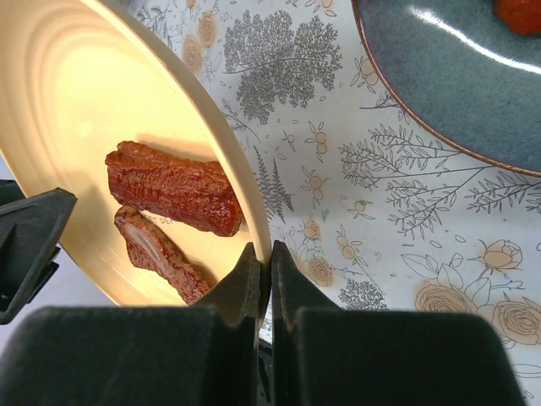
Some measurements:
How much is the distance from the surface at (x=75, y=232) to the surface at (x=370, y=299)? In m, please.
~0.224 m
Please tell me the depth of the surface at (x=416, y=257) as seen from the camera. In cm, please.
~21.9 cm
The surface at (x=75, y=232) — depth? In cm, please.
~23.2 cm
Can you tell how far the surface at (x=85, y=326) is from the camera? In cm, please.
~3.3 cm
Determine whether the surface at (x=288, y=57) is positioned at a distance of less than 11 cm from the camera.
no
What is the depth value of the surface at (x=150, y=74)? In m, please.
~0.134 m
